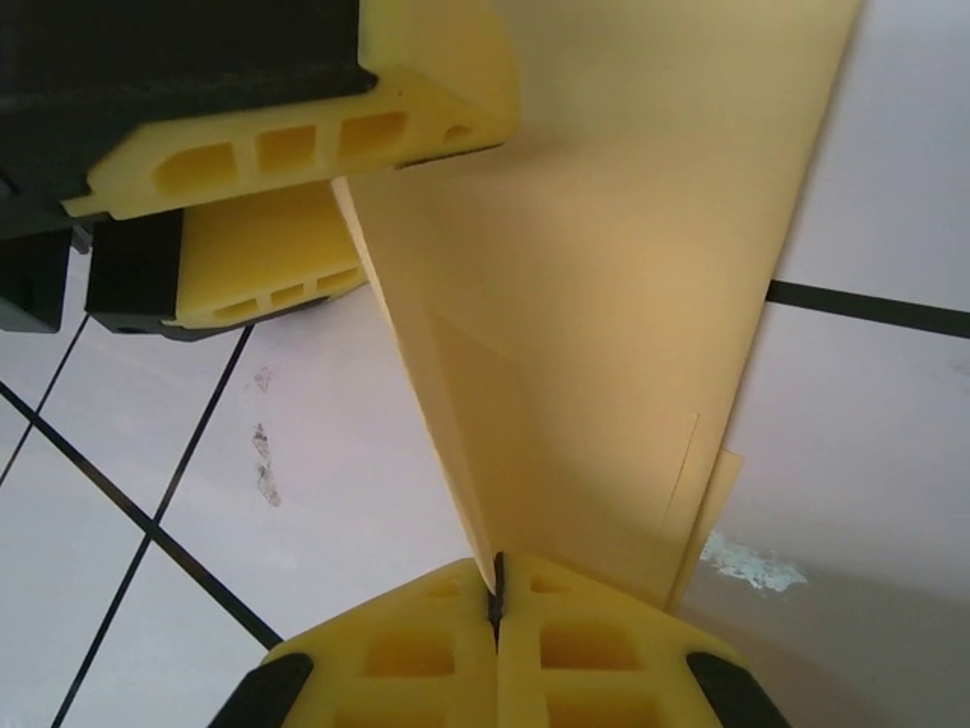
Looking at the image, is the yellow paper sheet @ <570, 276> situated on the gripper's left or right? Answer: right
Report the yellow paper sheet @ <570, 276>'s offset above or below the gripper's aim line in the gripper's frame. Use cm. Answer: up: 3.6
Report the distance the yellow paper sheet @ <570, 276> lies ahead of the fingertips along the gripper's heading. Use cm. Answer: 4.7
